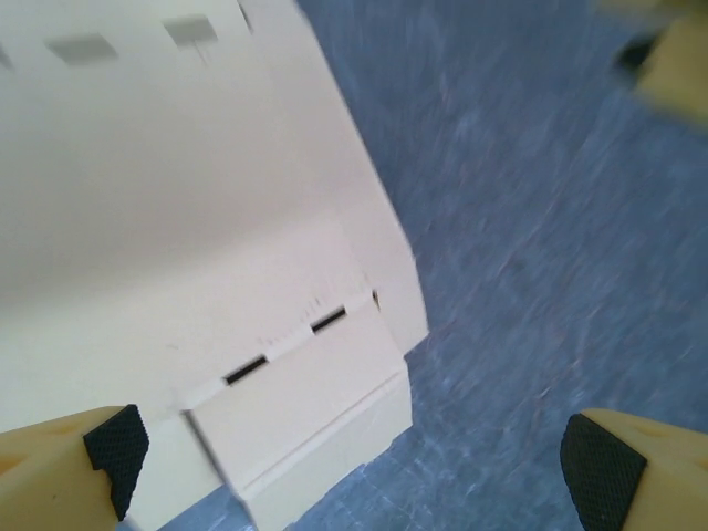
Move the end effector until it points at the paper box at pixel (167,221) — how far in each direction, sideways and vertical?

left 8.6 cm, up 0.4 cm

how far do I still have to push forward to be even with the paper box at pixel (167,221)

approx. 11.7 cm

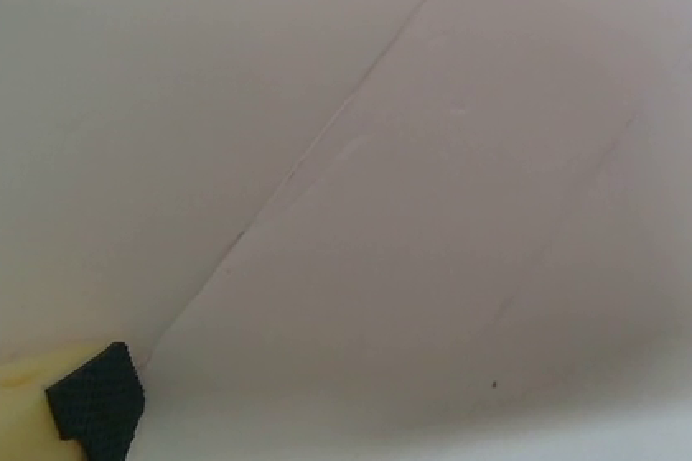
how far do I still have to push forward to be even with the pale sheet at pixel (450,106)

approx. 3.8 cm

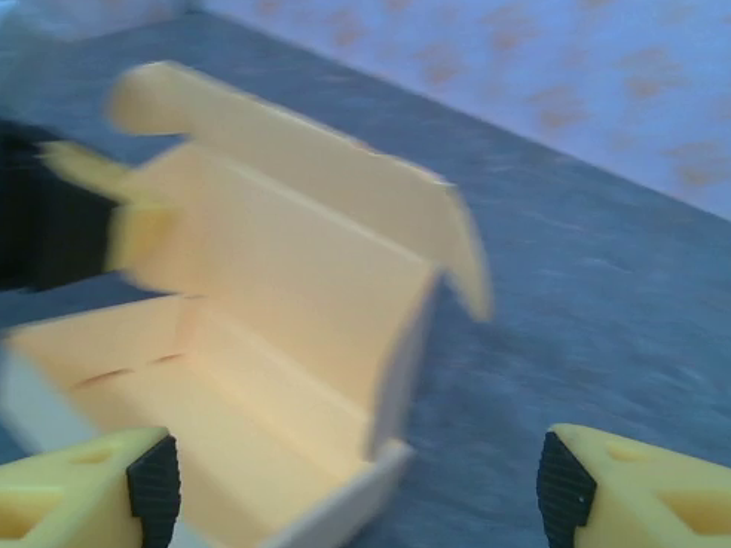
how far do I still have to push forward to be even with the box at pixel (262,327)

approx. 17.7 cm

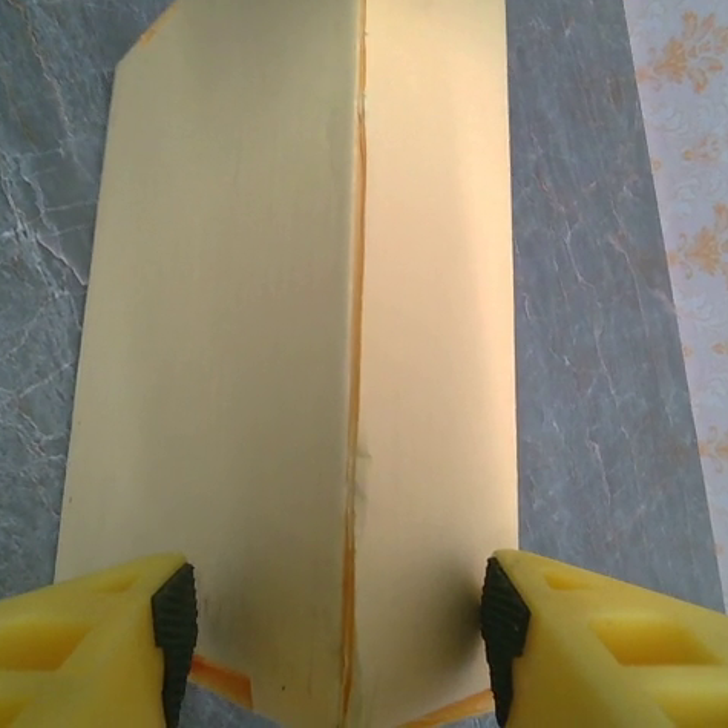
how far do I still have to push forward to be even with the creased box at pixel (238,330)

approx. 2.8 cm

